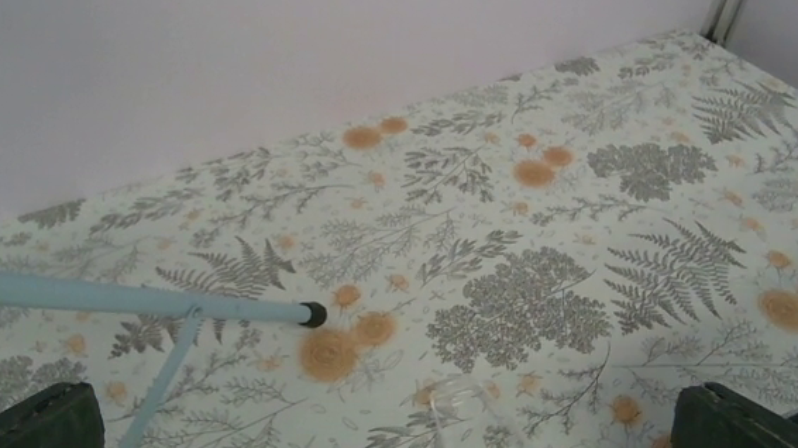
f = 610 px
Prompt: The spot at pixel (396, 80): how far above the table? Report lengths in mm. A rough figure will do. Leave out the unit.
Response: 36

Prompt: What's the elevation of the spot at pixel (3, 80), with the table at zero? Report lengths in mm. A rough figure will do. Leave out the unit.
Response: 136

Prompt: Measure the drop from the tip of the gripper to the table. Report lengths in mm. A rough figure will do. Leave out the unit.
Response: 305

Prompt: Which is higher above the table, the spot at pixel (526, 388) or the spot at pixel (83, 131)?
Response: spot at pixel (83, 131)

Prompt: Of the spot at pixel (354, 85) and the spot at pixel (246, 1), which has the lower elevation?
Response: spot at pixel (354, 85)

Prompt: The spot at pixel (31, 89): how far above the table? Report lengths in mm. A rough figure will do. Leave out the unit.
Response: 123

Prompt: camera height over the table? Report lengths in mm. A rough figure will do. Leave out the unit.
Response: 395

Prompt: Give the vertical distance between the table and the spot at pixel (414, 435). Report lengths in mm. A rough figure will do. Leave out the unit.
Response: 0

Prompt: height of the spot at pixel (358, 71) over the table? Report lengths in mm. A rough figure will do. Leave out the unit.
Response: 60

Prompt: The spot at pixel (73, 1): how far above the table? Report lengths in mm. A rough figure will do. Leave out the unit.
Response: 188

